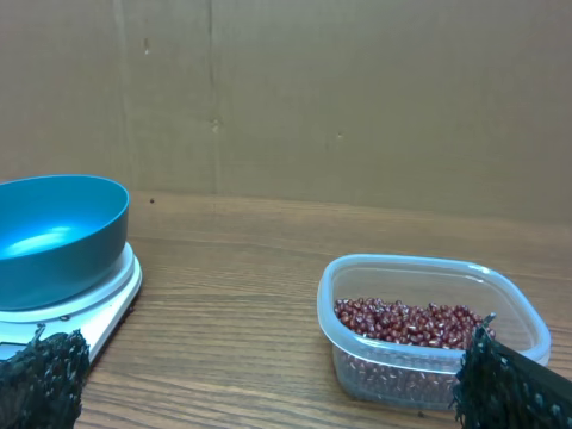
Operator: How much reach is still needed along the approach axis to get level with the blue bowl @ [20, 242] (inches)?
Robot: 11
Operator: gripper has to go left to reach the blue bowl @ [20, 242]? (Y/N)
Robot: Y.
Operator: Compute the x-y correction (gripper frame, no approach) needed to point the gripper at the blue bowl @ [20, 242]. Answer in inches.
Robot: left: 11, down: 5
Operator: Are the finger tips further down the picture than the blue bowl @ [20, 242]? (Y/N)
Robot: Y.
